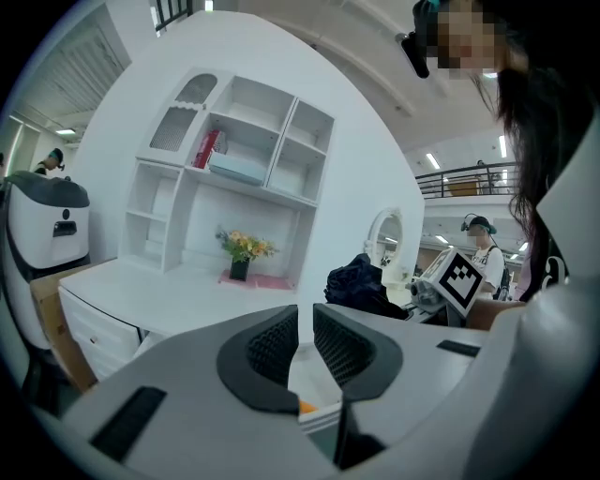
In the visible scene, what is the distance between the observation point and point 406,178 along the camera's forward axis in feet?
4.859

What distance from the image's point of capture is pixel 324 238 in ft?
3.477

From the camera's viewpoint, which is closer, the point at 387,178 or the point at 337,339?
the point at 337,339

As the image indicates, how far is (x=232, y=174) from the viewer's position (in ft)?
1.786

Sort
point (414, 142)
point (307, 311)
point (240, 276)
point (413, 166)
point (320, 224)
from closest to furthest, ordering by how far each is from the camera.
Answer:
point (307, 311) → point (240, 276) → point (320, 224) → point (414, 142) → point (413, 166)

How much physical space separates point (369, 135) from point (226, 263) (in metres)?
1.703

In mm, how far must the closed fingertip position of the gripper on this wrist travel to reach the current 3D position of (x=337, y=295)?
86

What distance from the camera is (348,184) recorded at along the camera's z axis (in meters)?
1.102

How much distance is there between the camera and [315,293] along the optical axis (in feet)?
3.554

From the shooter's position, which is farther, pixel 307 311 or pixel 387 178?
pixel 387 178

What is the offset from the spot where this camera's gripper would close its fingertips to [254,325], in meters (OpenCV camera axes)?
(-0.037, -0.001, -0.036)

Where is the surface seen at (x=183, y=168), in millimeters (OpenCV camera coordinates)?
(-536, -313, 486)

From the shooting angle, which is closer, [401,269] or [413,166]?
[401,269]

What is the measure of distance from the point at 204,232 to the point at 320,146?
3.007ft

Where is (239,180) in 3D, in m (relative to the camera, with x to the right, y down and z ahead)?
(-0.289, -0.264, 0.591)

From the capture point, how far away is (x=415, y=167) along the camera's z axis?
13.661 ft

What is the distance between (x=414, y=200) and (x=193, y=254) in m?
2.423

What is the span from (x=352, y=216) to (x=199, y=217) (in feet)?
3.688

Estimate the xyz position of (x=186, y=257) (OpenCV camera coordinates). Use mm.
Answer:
(-683, 114, 689)

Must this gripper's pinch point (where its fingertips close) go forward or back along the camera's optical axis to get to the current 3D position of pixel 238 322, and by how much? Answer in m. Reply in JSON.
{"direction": "back", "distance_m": 0.034}

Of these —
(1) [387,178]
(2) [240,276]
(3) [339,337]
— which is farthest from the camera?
(1) [387,178]

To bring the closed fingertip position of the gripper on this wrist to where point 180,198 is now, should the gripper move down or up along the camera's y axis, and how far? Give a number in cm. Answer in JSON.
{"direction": "up", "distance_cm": 24.2}

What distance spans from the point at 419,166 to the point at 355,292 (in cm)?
643.0

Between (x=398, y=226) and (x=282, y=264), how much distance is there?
4.345 feet

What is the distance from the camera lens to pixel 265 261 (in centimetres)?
89.5

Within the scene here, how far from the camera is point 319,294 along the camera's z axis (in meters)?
1.100

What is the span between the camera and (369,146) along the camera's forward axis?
118.0 cm
